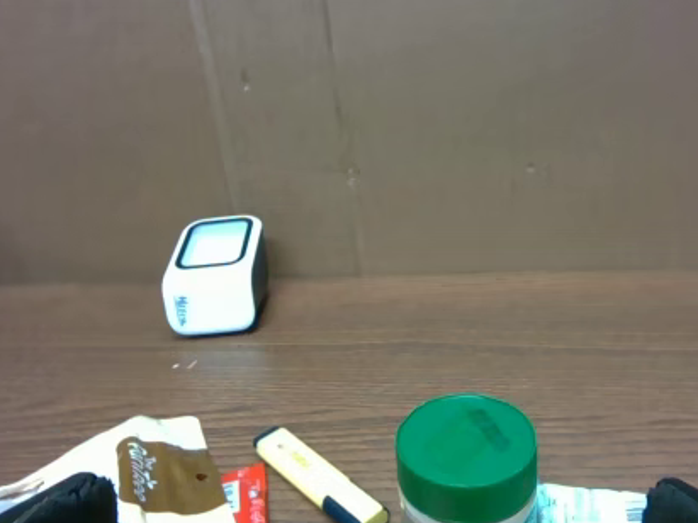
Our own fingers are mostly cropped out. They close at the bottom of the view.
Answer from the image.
From the fingertips, how far forward (along the gripper axis) is the brown-and-cream snack packet at 151,455? Answer in mm. Digits only.
207

How far ahead of the fingertips is the jar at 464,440, measured along the gripper's pointing direction? Answer in mm. Digits only.
131

If I wanted my jaws lined up with the jar, how far would I slide sideways? Answer in mm.
right 37

